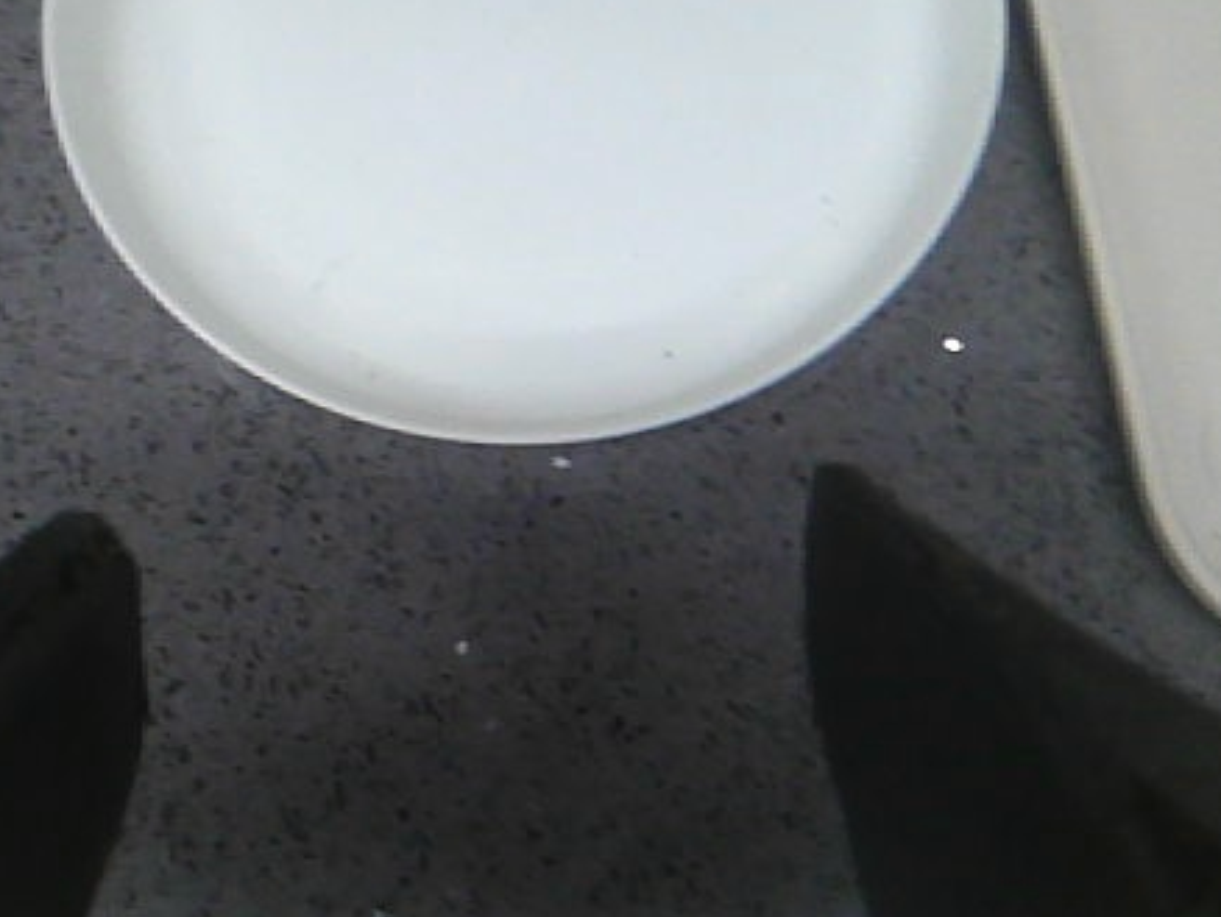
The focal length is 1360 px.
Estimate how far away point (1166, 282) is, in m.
0.254
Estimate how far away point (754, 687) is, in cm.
23.4
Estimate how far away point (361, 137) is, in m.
0.277
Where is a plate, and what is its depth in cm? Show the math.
Location: (525, 37)
Endpoints: (45, 58), (999, 58)
Apparent span = 999 - 45 = 954 px
Real span: about 18.1 cm
Distance from the camera = focal length * real span / apparent span = 1360 * 18.1 / 954 = 25.8 cm
